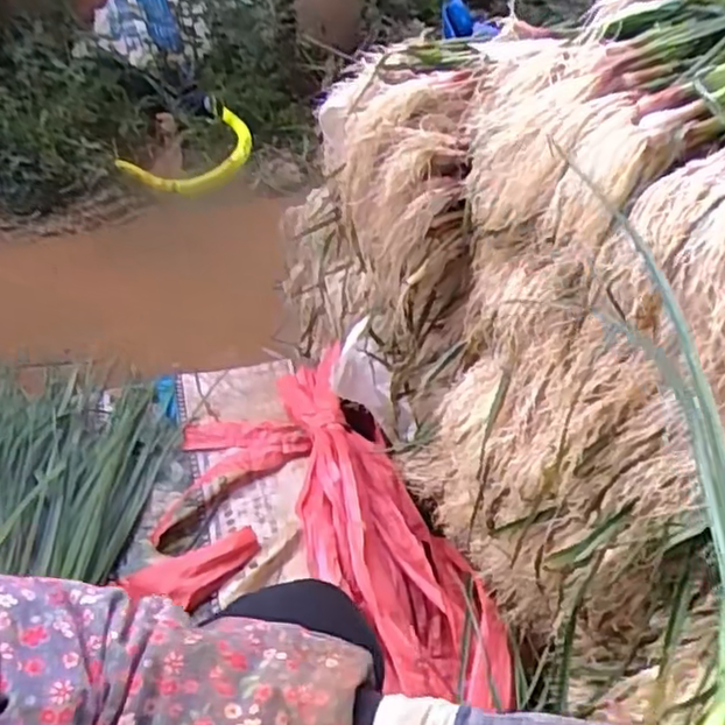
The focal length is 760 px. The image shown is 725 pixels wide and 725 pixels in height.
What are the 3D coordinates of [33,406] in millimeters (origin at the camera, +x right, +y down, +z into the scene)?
(-537, 71, 1237)

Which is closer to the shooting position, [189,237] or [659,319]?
[659,319]

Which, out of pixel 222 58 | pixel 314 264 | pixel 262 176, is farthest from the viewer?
pixel 222 58

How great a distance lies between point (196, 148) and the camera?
78.57 inches

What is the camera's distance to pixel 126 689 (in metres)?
0.36

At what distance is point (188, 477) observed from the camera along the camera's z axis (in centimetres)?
115.4

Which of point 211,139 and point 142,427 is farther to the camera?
point 211,139

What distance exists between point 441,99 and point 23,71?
5.277ft

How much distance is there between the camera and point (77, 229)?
172.0 cm

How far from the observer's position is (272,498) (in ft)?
3.58

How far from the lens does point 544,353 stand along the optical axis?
0.69 metres

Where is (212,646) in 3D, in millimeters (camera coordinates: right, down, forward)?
(-73, 139, 371)

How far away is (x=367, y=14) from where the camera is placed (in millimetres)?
2027

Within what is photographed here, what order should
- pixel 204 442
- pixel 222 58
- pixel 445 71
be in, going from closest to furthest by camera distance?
pixel 445 71, pixel 204 442, pixel 222 58

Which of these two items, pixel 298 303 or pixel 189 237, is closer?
pixel 298 303

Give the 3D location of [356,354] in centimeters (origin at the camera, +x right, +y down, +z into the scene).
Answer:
(-0.9, -1.0, 101.2)

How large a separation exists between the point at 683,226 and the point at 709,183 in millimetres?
34

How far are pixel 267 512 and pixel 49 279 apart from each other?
939 mm

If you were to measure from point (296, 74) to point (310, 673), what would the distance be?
1796mm

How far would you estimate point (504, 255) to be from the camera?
2.423 feet

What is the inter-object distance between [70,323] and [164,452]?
633 millimetres

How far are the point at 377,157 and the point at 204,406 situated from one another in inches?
24.07

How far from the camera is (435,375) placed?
3.054 feet
